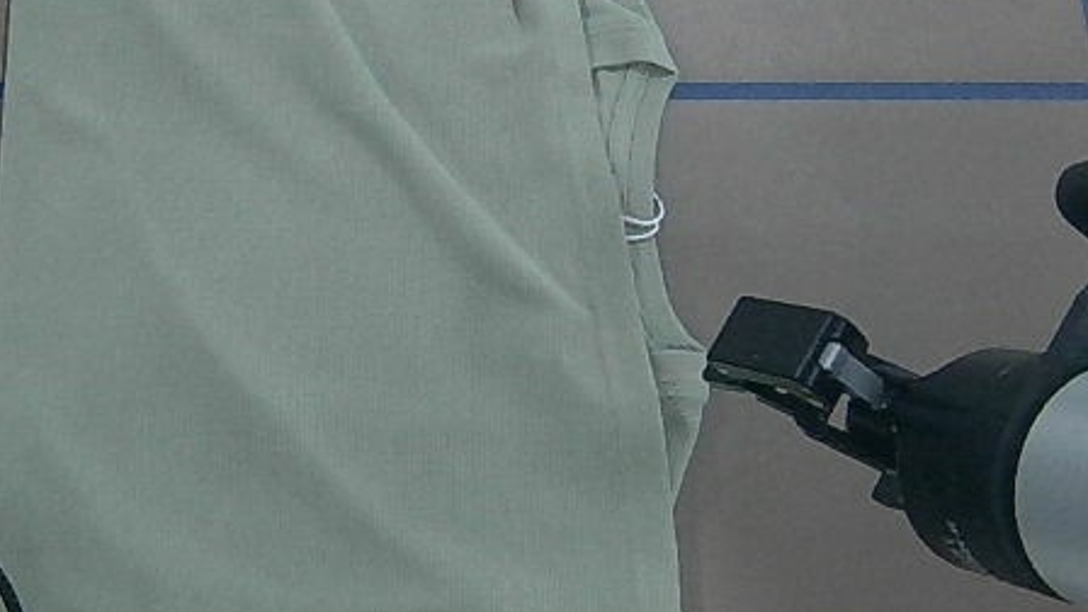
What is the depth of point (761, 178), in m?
0.886
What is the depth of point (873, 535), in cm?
81.8
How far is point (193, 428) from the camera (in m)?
0.821
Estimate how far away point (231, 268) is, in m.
0.851
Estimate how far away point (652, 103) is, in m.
0.891
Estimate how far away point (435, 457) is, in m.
0.821
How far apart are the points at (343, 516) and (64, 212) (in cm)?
21.2
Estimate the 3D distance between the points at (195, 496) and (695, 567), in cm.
24.0
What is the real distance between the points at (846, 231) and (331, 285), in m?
0.267
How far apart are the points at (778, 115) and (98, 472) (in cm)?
39.6
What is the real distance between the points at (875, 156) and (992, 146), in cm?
6.2
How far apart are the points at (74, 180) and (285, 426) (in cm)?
17.2
